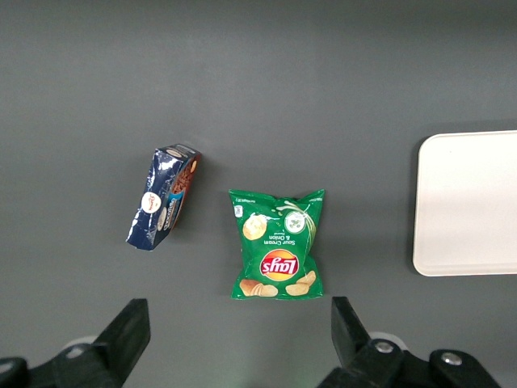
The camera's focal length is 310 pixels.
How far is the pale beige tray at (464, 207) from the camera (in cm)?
57.4
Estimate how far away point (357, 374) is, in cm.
8.5
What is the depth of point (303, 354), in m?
0.633
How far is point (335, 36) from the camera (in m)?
0.505
